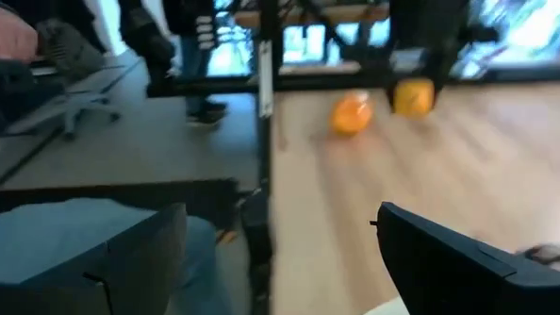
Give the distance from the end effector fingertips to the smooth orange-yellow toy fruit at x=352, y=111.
16.8 inches from the fingertips.

